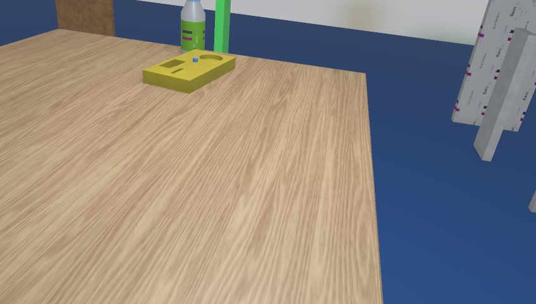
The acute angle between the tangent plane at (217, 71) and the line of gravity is 0°.
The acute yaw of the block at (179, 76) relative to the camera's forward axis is 18°.
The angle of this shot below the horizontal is 27°.
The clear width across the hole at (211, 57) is 4.7 cm.
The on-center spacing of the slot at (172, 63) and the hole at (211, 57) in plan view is 9.0 cm.
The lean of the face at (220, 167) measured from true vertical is 90°.
